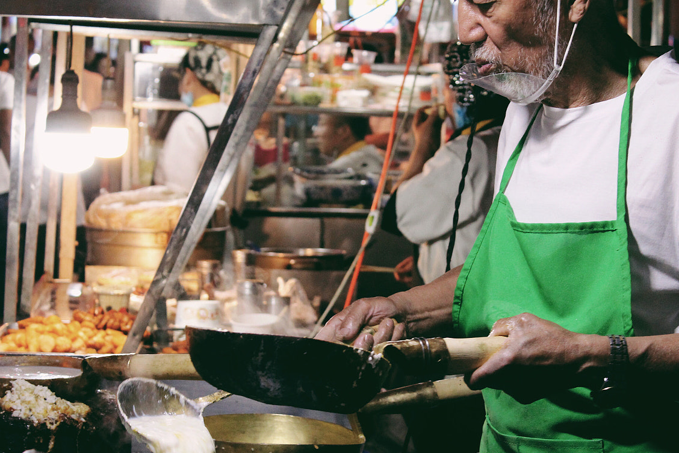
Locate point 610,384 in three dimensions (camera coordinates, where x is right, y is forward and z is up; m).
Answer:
(0.48, 1.22, -0.28)

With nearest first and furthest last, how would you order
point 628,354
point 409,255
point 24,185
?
point 628,354 < point 24,185 < point 409,255

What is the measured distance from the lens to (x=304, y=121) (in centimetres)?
799

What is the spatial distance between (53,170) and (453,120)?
267cm

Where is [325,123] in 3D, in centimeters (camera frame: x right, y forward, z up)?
(-15, 779, 114)

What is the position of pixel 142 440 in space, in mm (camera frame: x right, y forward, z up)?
(-451, 1623, -492)

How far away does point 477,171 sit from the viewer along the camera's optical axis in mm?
3392

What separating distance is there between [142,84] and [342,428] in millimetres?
5759

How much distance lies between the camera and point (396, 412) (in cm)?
164

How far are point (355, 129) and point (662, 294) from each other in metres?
6.32

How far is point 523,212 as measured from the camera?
1610 millimetres

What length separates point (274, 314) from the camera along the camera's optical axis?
3.64 metres

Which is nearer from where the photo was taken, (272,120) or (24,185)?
(24,185)

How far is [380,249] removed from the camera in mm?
6416

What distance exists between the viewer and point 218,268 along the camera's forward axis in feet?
14.6

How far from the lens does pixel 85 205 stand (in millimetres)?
7027

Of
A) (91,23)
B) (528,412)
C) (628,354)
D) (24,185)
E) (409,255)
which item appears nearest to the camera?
(628,354)

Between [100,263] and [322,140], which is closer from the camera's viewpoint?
[100,263]

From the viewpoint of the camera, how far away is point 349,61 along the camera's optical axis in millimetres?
7458

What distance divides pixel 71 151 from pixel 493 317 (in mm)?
2411

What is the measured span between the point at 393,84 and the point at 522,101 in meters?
5.35

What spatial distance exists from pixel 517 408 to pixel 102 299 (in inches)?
111

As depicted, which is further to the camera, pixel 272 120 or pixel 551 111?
pixel 272 120
